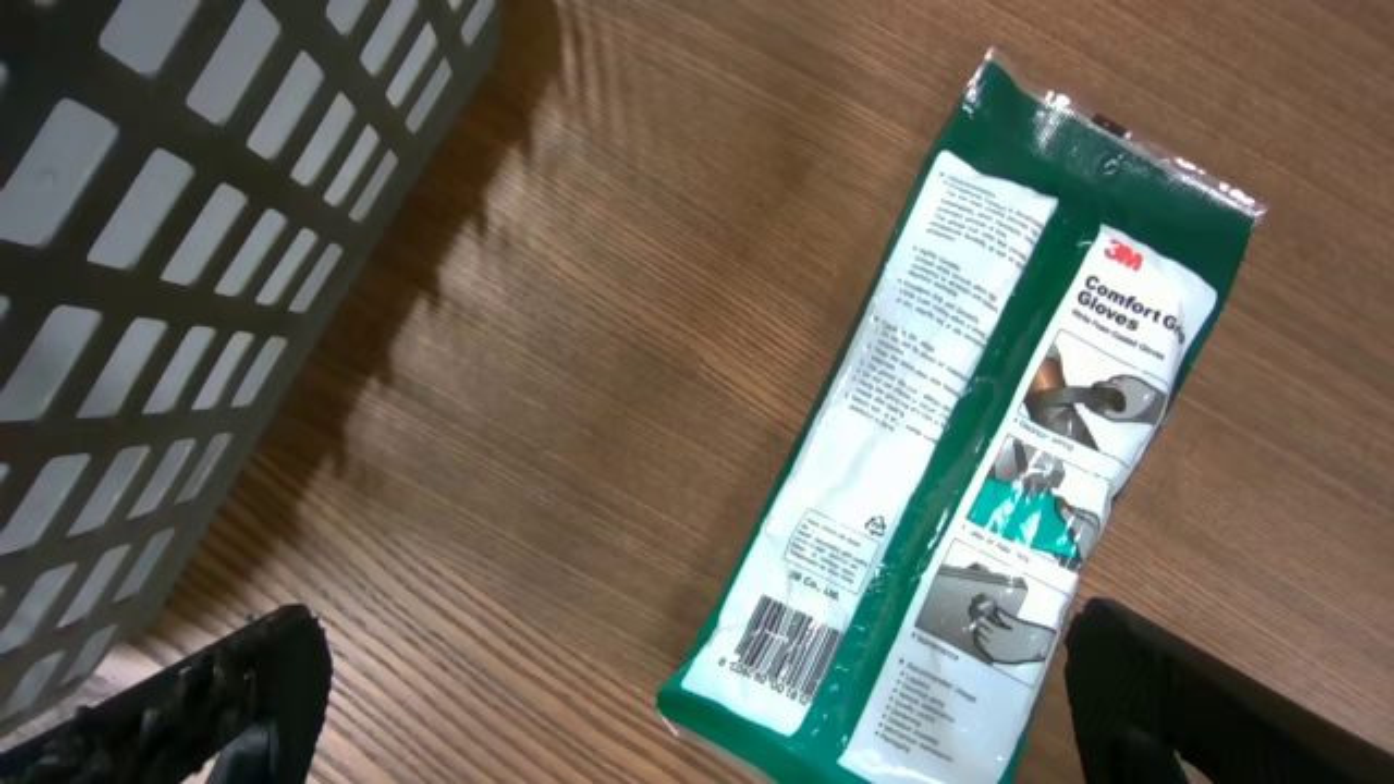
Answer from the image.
- Do you know how wide the barcode @ (787, 645) is? Use centimetres.
- ~3.5 cm
- Estimate the distance that separates the green package @ (859, 676) and the barcode @ (787, 645). Use centimetres.
- ~3.1 cm
- Along the viewing direction, how far away is the green package @ (859, 676)? Use centimetres.
- ~27.0 cm
